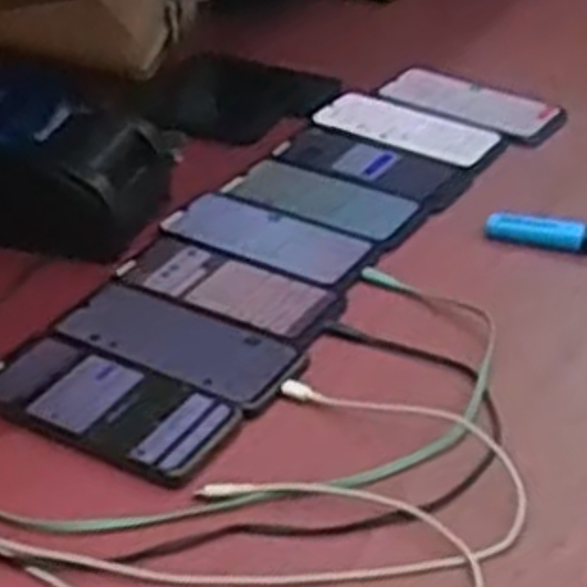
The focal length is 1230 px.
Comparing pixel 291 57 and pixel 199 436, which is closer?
pixel 199 436

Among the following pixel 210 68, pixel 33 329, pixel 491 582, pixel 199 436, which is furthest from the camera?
pixel 210 68

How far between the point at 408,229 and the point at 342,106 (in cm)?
23.4

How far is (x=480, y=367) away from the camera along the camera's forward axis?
2.743ft

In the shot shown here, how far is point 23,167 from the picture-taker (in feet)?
3.111

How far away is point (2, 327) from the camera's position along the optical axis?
88.0 cm

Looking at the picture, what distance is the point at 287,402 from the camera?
0.805m

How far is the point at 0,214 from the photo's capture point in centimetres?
96.7

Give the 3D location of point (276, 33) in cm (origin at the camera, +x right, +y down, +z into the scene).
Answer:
(-2.0, -30.4, 145.1)

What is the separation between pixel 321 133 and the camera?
45.21 inches

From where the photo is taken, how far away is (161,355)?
32.97 inches

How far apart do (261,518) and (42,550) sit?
0.126 meters

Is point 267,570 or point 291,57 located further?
point 291,57

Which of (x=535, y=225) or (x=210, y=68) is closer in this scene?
(x=535, y=225)

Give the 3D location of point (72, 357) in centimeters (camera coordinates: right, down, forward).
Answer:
(-15.1, 4.4, 83.6)

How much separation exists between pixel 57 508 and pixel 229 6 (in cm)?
86.0

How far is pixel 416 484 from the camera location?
0.731 m

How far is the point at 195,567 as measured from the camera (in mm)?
677

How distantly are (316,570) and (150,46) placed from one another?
70.0 cm

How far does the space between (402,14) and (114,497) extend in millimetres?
921

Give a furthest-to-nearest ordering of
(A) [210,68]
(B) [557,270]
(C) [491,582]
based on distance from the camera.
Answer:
(A) [210,68] → (B) [557,270] → (C) [491,582]

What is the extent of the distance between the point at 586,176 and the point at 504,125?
11.2 cm

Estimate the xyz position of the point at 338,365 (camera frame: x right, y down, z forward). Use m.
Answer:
(0.031, 0.049, 0.847)
